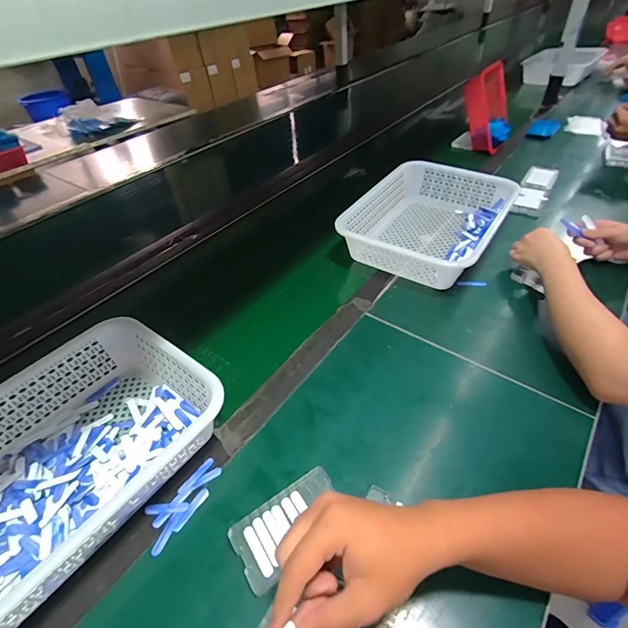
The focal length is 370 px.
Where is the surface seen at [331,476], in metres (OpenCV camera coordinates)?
(0.020, 0.192, 0.432)

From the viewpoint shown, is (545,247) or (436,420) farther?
(545,247)

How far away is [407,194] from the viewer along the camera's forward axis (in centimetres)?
89.6

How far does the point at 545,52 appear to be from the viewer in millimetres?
1486

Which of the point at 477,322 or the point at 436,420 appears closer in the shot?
the point at 436,420

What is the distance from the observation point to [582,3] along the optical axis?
118.2 cm

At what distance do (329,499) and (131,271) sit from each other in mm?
666

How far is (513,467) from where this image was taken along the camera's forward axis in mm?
446

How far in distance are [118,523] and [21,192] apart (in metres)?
1.530

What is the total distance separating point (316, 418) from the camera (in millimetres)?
491

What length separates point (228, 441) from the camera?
0.475m

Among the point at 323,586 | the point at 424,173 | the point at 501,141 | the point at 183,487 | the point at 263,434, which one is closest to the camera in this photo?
the point at 323,586

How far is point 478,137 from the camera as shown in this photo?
3.653 ft

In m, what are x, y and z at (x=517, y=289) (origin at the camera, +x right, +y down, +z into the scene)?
(0.378, -0.045, 0.679)

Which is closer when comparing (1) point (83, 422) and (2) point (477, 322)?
(1) point (83, 422)

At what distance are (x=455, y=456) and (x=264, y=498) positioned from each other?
0.236 meters

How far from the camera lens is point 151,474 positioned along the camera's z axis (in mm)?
411

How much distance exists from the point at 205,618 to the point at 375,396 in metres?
0.307

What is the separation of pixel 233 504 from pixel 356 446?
0.525ft

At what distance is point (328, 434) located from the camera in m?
0.474

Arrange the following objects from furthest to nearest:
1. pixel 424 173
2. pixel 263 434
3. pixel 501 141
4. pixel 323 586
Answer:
pixel 501 141
pixel 424 173
pixel 263 434
pixel 323 586

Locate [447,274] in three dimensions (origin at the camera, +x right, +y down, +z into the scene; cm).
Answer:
(23.1, -6.9, 63.2)

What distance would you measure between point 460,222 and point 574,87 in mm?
1403
